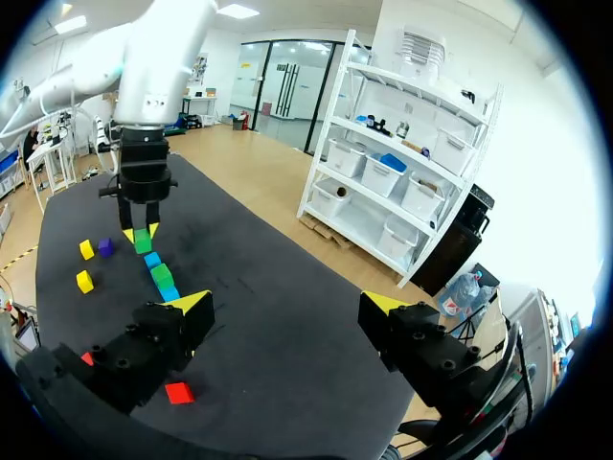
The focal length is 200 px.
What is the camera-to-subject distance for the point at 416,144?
1.381 metres

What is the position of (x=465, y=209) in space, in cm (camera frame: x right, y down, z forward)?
(129.1, -10.8, 112.5)

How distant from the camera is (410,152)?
3.570ft

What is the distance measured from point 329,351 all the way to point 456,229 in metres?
1.367

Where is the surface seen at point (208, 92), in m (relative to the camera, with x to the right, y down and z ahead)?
(-1.860, -2.849, 3.437)

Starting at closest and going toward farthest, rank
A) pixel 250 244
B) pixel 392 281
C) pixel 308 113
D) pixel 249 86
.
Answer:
pixel 250 244 → pixel 392 281 → pixel 308 113 → pixel 249 86

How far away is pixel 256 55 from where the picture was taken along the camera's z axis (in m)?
3.183

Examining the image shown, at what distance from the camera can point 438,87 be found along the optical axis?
952 millimetres

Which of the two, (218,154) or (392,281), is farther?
(218,154)

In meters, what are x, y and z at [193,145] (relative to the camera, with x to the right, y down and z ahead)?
(-1.621, -1.272, 2.825)

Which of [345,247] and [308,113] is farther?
[308,113]

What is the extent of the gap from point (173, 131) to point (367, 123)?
139.95 inches

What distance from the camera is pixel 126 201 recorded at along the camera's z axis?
234 mm

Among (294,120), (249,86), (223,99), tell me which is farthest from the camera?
(223,99)

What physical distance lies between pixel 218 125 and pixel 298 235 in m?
3.770

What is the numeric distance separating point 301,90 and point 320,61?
66.0 cm

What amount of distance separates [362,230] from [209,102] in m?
4.234

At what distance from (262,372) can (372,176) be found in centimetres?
135.3

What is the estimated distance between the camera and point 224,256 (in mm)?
428

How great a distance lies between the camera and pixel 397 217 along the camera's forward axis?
152.3 centimetres

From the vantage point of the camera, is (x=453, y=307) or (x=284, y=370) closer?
(x=284, y=370)

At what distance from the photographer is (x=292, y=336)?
1.039 feet

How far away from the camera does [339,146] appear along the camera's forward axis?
54.46 inches
